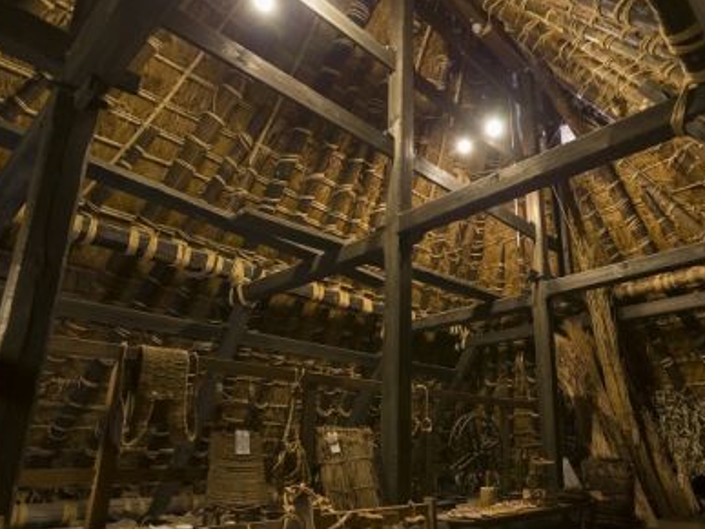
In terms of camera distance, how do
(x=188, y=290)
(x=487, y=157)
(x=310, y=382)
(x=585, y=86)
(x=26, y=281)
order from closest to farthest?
(x=26, y=281) → (x=310, y=382) → (x=585, y=86) → (x=188, y=290) → (x=487, y=157)

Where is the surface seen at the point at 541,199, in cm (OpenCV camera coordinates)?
(233, -79, 601)

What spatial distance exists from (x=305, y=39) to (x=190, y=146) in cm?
187

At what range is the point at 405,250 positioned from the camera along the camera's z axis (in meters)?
4.24

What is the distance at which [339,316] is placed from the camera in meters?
7.43

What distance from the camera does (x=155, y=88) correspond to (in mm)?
5833

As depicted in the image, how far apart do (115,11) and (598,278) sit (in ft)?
14.6

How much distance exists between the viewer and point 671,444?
21.2ft

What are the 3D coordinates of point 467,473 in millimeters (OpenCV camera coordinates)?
(1869, 3379, 7888)

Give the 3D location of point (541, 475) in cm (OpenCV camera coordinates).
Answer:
(237, 264, 595)

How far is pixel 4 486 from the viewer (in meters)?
2.26

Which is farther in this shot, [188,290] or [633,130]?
[188,290]

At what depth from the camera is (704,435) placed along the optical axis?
635 centimetres

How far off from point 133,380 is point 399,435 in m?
1.77

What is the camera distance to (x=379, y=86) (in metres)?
7.18

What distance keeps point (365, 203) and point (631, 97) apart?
367 cm

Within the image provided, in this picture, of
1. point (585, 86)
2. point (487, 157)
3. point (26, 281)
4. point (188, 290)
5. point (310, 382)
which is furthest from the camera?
point (487, 157)

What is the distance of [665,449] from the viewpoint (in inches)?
252

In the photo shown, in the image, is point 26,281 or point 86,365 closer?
point 26,281

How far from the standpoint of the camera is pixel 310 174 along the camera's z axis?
684 centimetres

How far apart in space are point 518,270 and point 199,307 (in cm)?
446

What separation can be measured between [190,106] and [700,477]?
8.37m
